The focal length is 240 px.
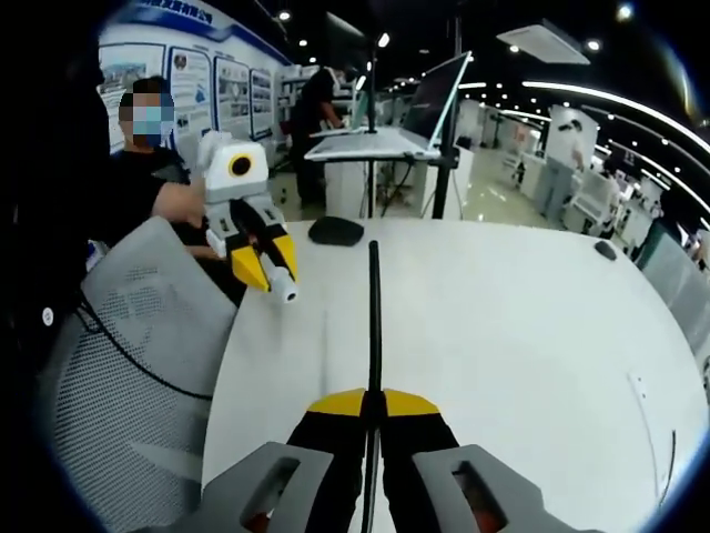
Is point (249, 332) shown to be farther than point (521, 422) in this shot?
Yes

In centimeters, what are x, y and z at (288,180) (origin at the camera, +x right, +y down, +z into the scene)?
(-109.5, -138.9, 312.8)

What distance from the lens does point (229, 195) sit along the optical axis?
21.9 centimetres

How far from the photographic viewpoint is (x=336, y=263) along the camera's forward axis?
36.3 centimetres

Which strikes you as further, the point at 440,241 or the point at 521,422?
the point at 440,241

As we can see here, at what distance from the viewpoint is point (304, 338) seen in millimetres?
254

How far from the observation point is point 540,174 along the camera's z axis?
98.07 inches

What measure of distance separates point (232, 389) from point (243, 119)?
10.634 feet

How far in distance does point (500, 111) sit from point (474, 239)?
593.7cm

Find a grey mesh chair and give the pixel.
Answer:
(133, 368)

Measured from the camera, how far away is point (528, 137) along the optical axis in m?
3.595

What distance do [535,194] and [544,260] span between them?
3.408 m

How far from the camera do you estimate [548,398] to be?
178 millimetres

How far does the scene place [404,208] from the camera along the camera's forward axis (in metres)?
2.292

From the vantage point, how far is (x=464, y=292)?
317 mm

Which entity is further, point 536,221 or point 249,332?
point 536,221

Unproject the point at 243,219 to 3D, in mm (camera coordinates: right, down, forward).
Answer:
(-140, -65, 243)

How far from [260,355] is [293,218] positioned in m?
2.122
